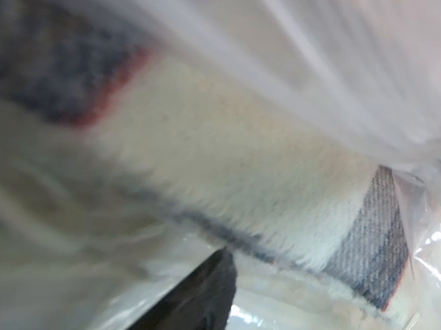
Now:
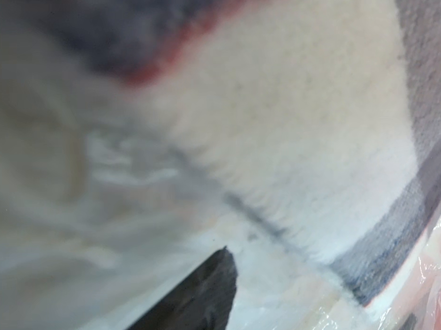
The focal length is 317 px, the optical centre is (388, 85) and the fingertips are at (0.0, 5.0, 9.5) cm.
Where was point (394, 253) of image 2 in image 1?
[391, 248]
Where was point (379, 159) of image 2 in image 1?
[325, 157]
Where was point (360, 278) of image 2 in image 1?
[366, 281]
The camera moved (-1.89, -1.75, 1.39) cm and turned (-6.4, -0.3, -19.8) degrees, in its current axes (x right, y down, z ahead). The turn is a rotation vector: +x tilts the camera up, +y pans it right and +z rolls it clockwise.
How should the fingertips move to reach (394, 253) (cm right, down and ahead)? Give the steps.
In image 1: (391, 248)
Lens distortion: small
Corrected for the turn = (391, 248) rotated by (6.4, 0.3, 19.8) degrees = (346, 198)
Parallax in y = 198 − 253 = -55 px
Pixels from centre = 198 − 85 = 113 px
Depth = (focal length × move down − pixels from centre × move ahead) ÷ parallax = (317 × (-1.75) − 113 × 1.39) ÷ (-55) = (-554.75 − 157.07) ÷ (-55) = -711.82 ÷ (-55) = 12.9 cm
Right of the camera ≈ 0.2 cm
Down from the camera ≈ 6.4 cm
From the fingertips = (right, down, depth) − fingertips = (0.2, 6.4, 12.9) − (0.0, 5.0, 9.5) = (0.2, 1.4, 3.4) cm
Would the fingertips close on that exact spot? no
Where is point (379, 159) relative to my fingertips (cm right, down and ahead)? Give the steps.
In image 1: (325, 157)
Lens distortion: small
Corrected for the turn = (325, 157) rotated by (6.4, 0.3, 19.8) degrees = (313, 96)
Parallax in x = 313 − 379 = -66 px
Pixels from centre = 313 − 388 = -75 px
Depth = (focal length × move right − pixels from centre × move ahead) ÷ parallax = (317 × (-1.89) − (-75) × 1.39) ÷ (-66) = (-599.13 − (-104.25)) ÷ (-66) = -494.88 ÷ (-66) = 7.5 cm
Right of the camera = (x − centre x) × depth ÷ focal length = (379 − 388) × 7.5 ÷ 317 = -0.2 cm
Down from the camera = (y − centre y) × depth ÷ focal length = (159 − 85) × 7.5 ÷ 317 = 1.8 cm
From the fingertips = (right, down, depth) − fingertips = (-0.2, 1.8, 7.5) − (0.0, 5.0, 9.5) = (-0.2, -3.2, -2.0) cm
Would the fingertips close on that exact spot? no
